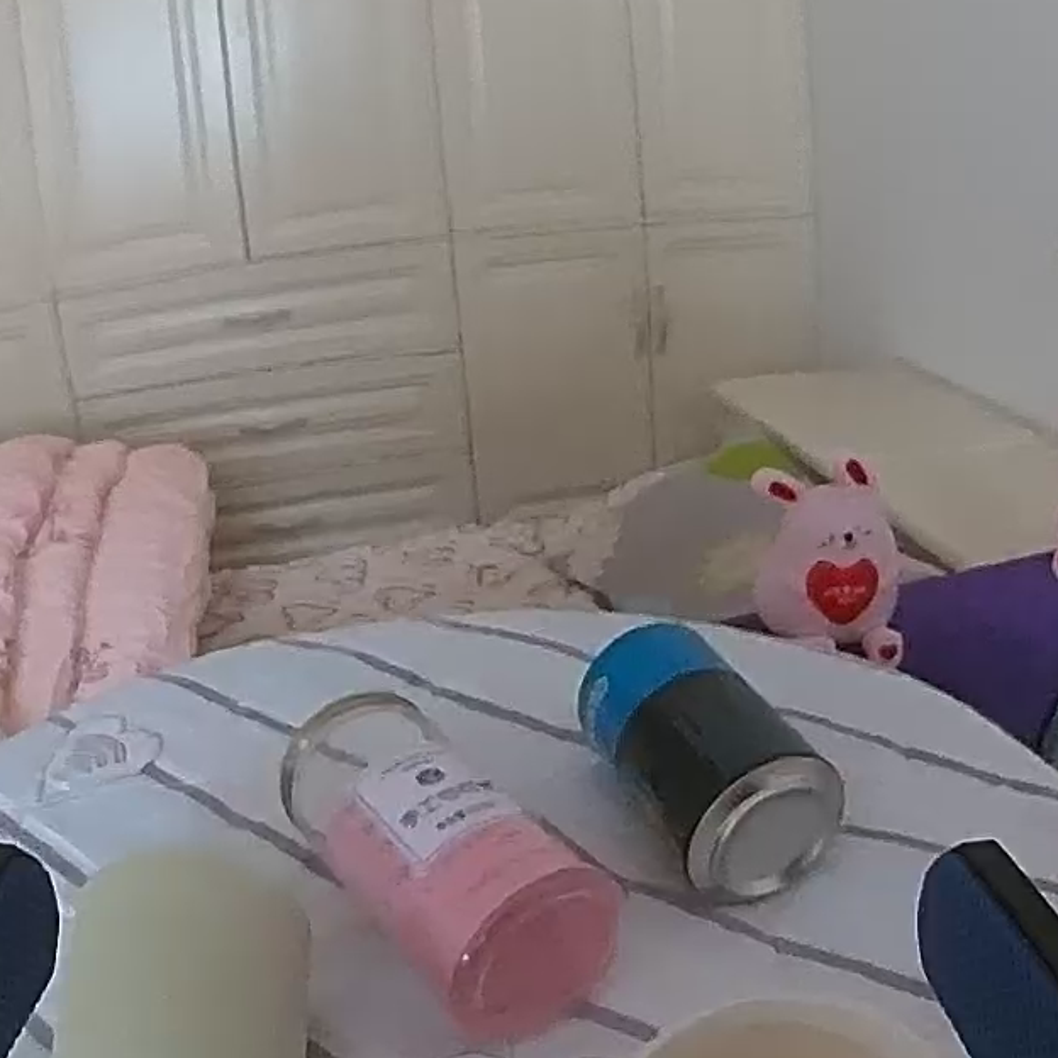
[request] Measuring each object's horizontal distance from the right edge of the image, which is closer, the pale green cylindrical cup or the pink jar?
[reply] the pink jar
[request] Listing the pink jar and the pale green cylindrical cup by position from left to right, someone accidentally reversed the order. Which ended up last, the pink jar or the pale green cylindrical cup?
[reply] the pale green cylindrical cup
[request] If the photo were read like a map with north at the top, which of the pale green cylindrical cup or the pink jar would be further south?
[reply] the pale green cylindrical cup
